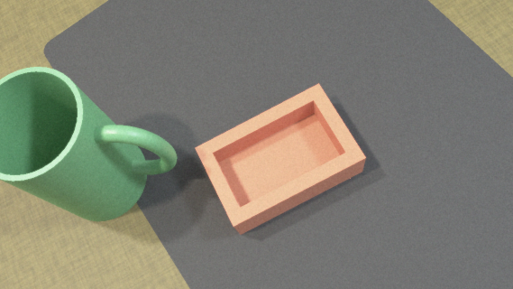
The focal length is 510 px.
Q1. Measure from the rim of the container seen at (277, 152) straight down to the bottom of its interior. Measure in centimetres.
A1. Approximately 2.1 cm

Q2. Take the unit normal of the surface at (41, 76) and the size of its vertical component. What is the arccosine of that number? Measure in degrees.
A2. Approximately 89 degrees

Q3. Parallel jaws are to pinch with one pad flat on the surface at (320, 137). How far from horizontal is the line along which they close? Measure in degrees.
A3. Approximately 90 degrees

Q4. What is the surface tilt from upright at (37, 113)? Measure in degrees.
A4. Approximately 0 degrees

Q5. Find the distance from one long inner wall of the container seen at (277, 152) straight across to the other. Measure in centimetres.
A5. Approximately 4.1 cm

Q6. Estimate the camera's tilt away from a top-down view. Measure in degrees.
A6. Approximately 21 degrees

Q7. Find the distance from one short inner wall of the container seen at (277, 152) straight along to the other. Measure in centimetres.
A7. Approximately 7.5 cm

